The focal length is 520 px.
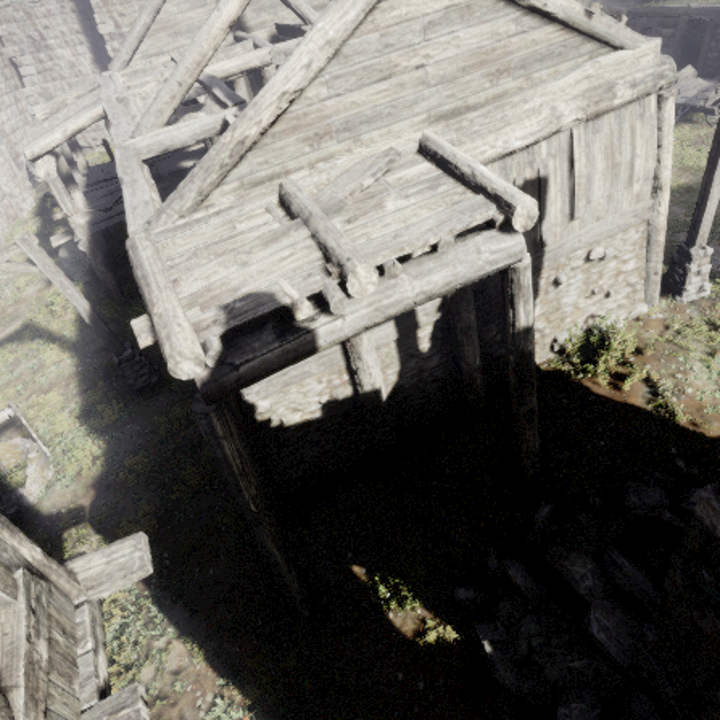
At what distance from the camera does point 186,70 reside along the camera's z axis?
9988 millimetres

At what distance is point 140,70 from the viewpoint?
17328 mm

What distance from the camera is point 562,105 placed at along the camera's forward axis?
8408 millimetres

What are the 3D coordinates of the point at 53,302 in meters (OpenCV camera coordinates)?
(-10.19, -1.93, 17.15)

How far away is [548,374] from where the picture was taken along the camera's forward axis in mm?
11327

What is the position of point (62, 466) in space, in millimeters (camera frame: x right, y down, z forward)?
(-7596, 2707, 13107)

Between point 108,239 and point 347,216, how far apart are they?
16.8 m

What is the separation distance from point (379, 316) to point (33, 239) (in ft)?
29.5

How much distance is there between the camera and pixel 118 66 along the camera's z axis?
55.7 ft

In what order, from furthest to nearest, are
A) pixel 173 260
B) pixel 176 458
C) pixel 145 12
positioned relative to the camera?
1. pixel 145 12
2. pixel 176 458
3. pixel 173 260

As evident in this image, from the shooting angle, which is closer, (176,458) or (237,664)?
(237,664)

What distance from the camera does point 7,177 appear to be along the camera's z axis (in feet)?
74.1

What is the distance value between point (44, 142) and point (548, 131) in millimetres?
12626

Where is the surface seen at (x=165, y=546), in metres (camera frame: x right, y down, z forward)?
(-4.07, 3.90, 10.74)

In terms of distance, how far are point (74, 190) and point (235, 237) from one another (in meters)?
12.7

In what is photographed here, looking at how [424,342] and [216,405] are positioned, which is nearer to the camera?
[216,405]

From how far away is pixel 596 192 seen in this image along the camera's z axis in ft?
31.8

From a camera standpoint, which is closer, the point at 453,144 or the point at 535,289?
the point at 453,144

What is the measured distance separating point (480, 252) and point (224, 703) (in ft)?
26.5

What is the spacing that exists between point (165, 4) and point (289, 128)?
14.0 metres

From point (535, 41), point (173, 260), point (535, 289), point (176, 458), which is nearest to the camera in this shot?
point (173, 260)

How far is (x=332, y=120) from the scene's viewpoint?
23.6 ft

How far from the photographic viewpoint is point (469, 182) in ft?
22.9
